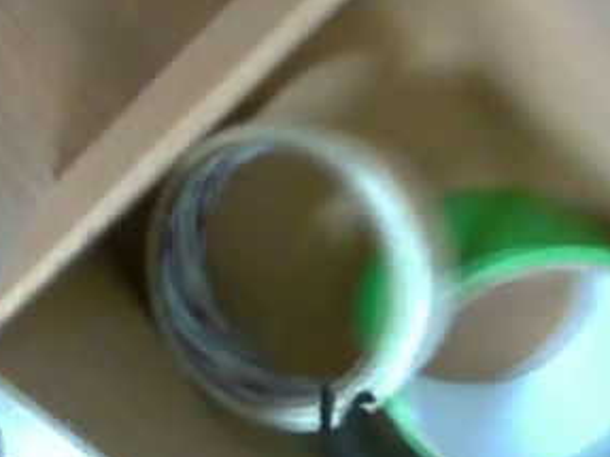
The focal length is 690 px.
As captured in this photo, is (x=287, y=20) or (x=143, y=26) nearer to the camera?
(x=287, y=20)

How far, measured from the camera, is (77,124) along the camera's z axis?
0.752ft

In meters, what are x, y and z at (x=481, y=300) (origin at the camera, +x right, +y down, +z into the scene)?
(0.062, 0.026, 0.270)

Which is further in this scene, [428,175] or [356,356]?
[356,356]

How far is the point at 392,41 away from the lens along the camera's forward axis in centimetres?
23.2

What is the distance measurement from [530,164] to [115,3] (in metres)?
0.15

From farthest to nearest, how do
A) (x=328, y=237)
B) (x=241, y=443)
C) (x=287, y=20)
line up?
(x=328, y=237) > (x=241, y=443) > (x=287, y=20)

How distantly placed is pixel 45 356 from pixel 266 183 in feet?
0.34

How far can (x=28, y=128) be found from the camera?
0.23 metres

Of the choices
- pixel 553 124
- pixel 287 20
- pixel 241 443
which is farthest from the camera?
pixel 553 124

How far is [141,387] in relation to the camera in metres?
0.19

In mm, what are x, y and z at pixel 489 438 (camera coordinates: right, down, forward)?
(60, 70, 252)

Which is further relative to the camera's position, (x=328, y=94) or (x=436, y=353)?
(x=436, y=353)

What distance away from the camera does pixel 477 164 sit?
25.3 cm

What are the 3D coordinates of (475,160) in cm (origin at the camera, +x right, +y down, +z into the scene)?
(5.7, -2.4, 25.2)

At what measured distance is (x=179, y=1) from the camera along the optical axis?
0.22 m

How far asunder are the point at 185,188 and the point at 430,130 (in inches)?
3.40

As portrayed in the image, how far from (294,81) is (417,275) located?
76mm

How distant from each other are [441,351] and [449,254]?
6.1cm

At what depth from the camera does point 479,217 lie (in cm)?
24.0

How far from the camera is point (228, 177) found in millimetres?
240

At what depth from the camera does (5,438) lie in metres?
0.28

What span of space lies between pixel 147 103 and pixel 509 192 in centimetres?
13.0
